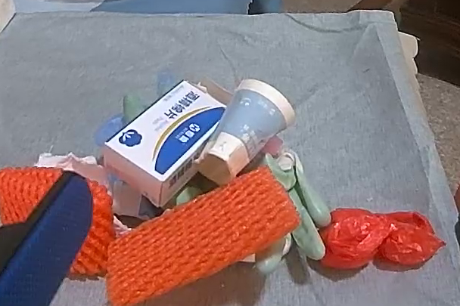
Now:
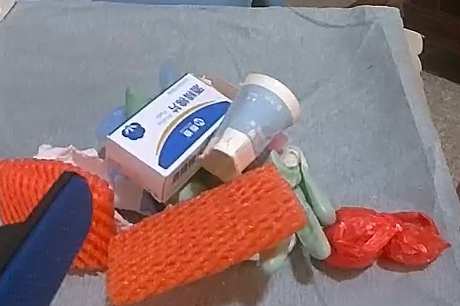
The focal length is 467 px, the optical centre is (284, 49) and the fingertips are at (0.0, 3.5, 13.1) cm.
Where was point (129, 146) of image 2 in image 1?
[127, 153]
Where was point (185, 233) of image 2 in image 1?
[182, 236]
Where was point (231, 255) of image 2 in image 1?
[226, 255]
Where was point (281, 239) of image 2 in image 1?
[274, 240]
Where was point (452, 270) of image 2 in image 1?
[448, 269]
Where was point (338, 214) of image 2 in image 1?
[333, 215]
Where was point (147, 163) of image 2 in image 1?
[144, 169]
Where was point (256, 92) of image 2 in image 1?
[249, 97]
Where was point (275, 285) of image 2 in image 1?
[272, 286]
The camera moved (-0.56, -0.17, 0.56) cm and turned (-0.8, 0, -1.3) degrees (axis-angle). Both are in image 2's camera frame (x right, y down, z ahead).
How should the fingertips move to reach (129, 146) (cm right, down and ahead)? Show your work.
Same point in image 1: (127, 153)
Lens distortion: too large to triangulate
Estimated depth ≈ 31.0 cm
Right of the camera ≈ -10.9 cm
Down from the camera ≈ 6.9 cm
From the fingertips = (right, down, depth) - fingertips = (-10.9, 6.9, 31.0) - (0.0, 3.5, 13.1) = (-10.9, 3.4, 17.9) cm
If I closed now, would that point be between the fingertips? no
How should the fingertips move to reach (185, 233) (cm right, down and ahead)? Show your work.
Same point in image 1: (182, 236)
Lens distortion: too large to triangulate
Estimated depth ≈ 27.0 cm
Right of the camera ≈ -6.2 cm
Down from the camera ≈ 11.5 cm
From the fingertips = (right, down, depth) - fingertips = (-6.2, 11.5, 27.0) - (0.0, 3.5, 13.1) = (-6.2, 8.0, 13.9) cm
If I closed now, would that point be between the fingertips? no
